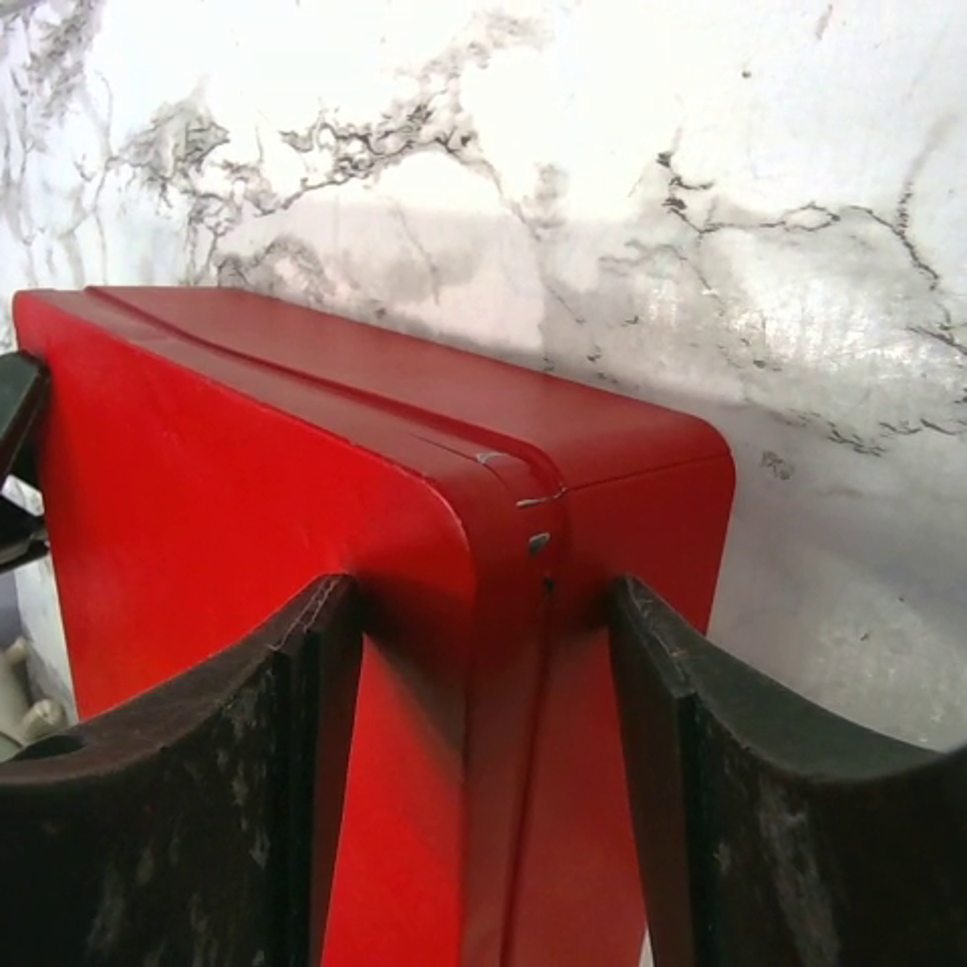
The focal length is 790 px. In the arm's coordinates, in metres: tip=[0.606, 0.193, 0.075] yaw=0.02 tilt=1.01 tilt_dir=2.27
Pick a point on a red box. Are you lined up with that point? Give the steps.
Red box: at (248, 444)
Going straight down, the gripper lands at: (485, 592)
Error right in the image ≈ -0.047 m
Error up in the image ≈ 0.027 m
Image right, in the arm's axes = (cos(yaw), sin(yaw)) = (cos(0.02), sin(0.02)) = (1.000, 0.020)
Image up, in the arm's axes = (-sin(yaw), cos(yaw)) = (-0.020, 1.000)
Move = error right * image right + error up * image up = -0.047 * (1.000, 0.020) + 0.027 * (-0.020, 1.000) = (-0.048, 0.026) m
Goal = tip + move = (0.606, 0.193) + (-0.048, 0.026) = (0.558, 0.219) m
Length of the move = sqrt((-0.048)^2 + 0.026^2) = 0.055 m
Lined up (within 0.02 m)? 0.055 >= 0.02, so no
